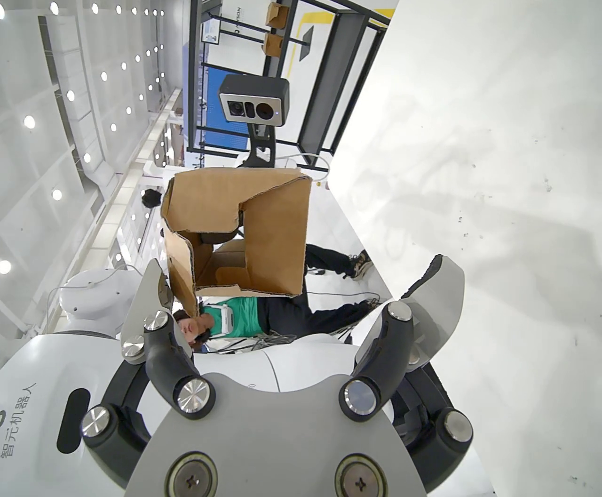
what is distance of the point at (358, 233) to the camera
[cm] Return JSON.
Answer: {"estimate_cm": 47.6}
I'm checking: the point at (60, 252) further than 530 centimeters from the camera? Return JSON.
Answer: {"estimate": false}
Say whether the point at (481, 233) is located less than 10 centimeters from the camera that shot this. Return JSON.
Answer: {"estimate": false}
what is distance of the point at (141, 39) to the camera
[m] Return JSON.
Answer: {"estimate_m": 4.442}
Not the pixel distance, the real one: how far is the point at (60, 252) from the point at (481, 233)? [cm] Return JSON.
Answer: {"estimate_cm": 498.9}
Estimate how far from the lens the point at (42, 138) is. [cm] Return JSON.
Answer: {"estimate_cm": 300.2}
